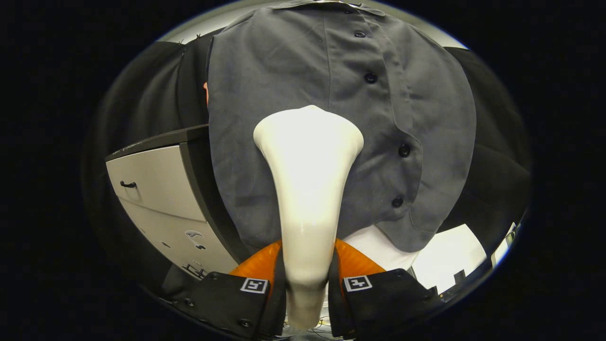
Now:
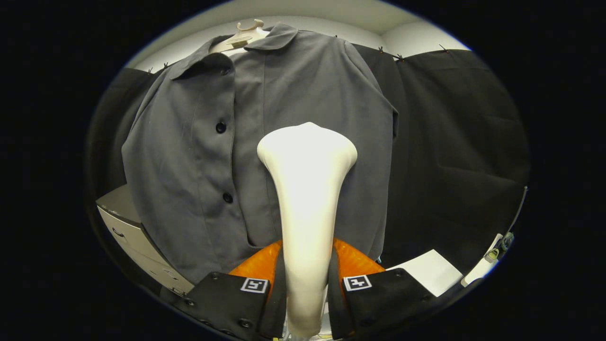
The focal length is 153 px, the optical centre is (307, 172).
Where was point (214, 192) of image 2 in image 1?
[356, 76]
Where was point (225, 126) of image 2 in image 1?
[364, 37]
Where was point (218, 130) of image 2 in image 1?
[359, 37]
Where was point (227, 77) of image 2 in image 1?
[353, 15]
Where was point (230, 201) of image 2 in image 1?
[375, 84]
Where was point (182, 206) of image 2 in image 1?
[298, 91]
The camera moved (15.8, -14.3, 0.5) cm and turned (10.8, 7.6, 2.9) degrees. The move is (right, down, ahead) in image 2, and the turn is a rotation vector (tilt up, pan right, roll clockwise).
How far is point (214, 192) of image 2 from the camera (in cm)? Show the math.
Same point in image 1: (356, 76)
Lens distortion: too large to triangulate
Estimated depth ≈ 17.3 cm
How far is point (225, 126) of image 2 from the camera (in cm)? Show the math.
Same point in image 1: (364, 37)
Lens distortion: too large to triangulate
Estimated depth ≈ 16.1 cm
